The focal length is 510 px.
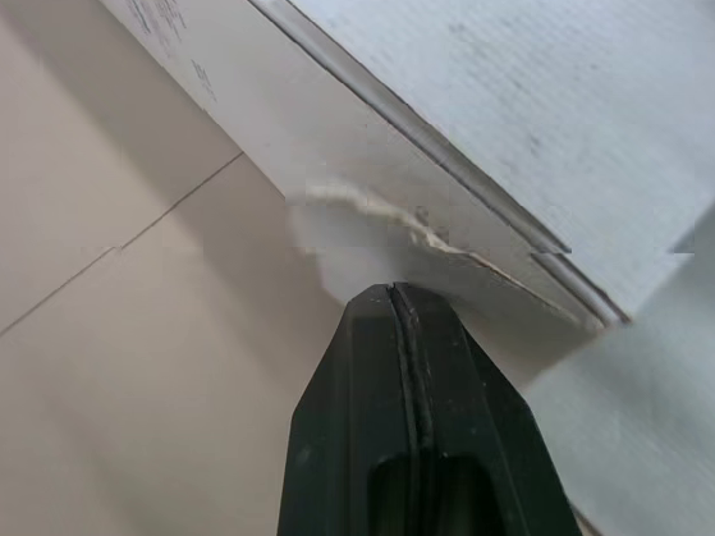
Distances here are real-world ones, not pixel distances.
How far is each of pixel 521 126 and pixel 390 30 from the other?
1.03 inches

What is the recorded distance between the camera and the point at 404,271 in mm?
95

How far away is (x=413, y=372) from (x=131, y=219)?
13.2 cm

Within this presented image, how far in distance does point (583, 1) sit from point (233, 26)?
0.065 metres

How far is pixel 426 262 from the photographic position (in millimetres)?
89

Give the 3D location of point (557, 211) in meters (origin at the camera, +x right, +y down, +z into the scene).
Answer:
(0.028, -0.008, 0.069)

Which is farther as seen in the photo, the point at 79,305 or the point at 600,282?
the point at 79,305

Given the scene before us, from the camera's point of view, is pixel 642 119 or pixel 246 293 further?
pixel 246 293

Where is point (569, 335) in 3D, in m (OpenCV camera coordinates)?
(0.032, 0.010, 0.074)

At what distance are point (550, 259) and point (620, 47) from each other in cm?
4.1

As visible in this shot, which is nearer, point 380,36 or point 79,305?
point 380,36

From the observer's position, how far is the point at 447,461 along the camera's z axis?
0.186 ft

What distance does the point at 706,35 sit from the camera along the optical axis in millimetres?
82

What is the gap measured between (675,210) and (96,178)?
0.558 feet

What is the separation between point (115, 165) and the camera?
0.174 meters

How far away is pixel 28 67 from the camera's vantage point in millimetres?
192

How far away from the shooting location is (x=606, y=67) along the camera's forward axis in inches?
3.13

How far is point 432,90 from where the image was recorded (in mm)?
76

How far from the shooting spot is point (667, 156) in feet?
0.242

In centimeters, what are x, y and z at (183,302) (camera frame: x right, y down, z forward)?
(-5.3, 1.1, 15.5)
